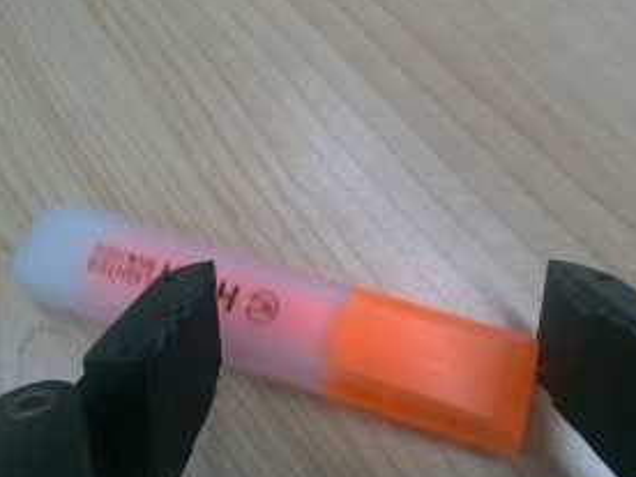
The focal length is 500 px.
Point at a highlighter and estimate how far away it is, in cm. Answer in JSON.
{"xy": [427, 367], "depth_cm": 10.0}
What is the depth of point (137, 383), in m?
0.063
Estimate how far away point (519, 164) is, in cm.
13.0
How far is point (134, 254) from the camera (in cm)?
11.4
